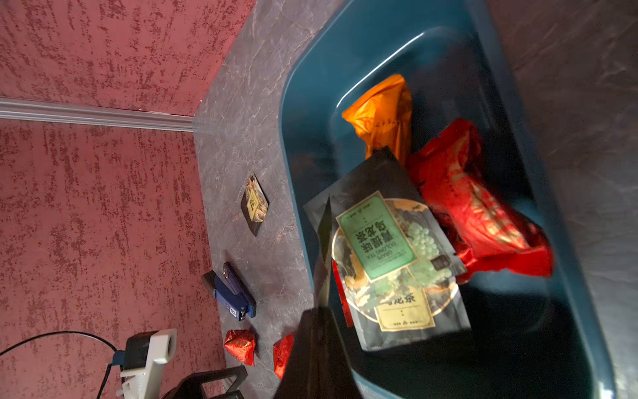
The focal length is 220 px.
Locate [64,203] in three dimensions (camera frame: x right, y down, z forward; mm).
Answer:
(-591, 18, 527)

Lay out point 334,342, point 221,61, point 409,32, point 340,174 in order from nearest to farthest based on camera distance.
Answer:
1. point 334,342
2. point 409,32
3. point 340,174
4. point 221,61

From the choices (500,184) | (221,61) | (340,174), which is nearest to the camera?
(500,184)

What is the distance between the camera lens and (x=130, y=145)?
0.626 m

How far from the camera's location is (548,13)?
0.125m

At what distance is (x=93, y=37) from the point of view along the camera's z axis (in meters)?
0.385

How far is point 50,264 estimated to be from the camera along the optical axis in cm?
50.0

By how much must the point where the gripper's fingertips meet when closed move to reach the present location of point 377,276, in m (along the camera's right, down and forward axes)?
(0.044, 0.003, 0.064)

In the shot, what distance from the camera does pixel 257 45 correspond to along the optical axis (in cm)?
35.8

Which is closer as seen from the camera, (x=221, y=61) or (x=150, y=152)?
(x=221, y=61)

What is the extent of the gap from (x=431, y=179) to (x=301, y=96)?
0.444ft

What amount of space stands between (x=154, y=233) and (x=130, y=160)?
0.661ft

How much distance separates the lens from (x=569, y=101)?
122 mm

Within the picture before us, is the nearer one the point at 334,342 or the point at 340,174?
the point at 334,342

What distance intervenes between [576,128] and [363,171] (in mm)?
116

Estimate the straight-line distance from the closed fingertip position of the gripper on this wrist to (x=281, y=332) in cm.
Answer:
33.8

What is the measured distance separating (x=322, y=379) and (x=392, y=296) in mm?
110

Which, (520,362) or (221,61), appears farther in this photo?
(221,61)

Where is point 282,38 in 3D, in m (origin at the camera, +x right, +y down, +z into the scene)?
(-0.043, -0.201, 0.307)

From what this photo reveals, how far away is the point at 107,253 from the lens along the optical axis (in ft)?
1.846

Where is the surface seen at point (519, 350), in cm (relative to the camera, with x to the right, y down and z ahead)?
(12.6, 8.9, 13.7)

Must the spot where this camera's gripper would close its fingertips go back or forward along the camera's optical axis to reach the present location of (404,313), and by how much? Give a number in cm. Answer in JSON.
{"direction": "forward", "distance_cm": 6.0}

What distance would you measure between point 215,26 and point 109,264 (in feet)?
1.910

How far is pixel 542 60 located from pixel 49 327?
2.827 ft

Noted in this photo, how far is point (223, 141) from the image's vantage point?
0.497 metres

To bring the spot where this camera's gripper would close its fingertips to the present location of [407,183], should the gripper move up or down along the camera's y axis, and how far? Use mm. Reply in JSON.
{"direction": "up", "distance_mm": 58}

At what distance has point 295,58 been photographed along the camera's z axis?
0.290 meters
